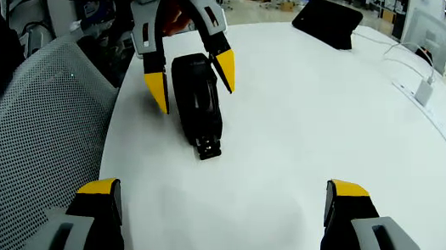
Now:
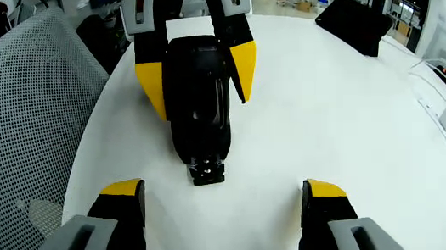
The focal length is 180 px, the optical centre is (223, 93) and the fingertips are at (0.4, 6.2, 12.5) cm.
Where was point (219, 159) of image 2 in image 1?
[216, 138]
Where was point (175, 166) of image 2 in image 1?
[184, 148]
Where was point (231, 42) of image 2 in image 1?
[216, 52]
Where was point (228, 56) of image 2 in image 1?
[215, 62]
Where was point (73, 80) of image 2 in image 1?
[87, 93]
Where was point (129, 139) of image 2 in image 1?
[145, 132]
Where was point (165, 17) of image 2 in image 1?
[160, 36]
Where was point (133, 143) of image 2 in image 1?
[149, 134]
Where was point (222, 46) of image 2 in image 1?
[210, 56]
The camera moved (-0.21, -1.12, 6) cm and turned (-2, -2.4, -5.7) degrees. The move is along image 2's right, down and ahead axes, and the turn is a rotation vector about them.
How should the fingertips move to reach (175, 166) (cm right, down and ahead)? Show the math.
Match in image 1: (184, 148)
Lens distortion: too large to triangulate
Depth by eye ~ 13.8 cm
Right of the camera ~ -4.0 cm
Down from the camera ~ 6.1 cm
From the fingertips = (right, down, depth) - fingertips = (-4.0, 6.1, 13.8) - (0.4, 6.2, 12.5) = (-4.4, -0.1, 1.3) cm
Between the fingers? maybe
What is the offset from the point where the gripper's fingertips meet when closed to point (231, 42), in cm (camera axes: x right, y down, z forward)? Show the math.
Match in image 1: (216, 52)
Lens distortion: small
Corrected for the turn = (216, 52) rotated by (2, 2.4, 5.7) degrees = (228, 45)
Parallax in x = 228 - 231 = -3 px, too small to triangulate
Depth by eye ~ 13.1 cm
Right of the camera = (x - centre x) * depth / focal length = (231 - 223) * 13.1 / 180 = 0.6 cm
Down from the camera = (y - centre y) * depth / focal length = (42 - 93) * 13.1 / 180 = -3.7 cm
From the fingertips = (right, down, depth) - fingertips = (0.6, -3.7, 13.1) - (0.4, 6.2, 12.5) = (0.2, -9.9, 0.6) cm
Between the fingers? no
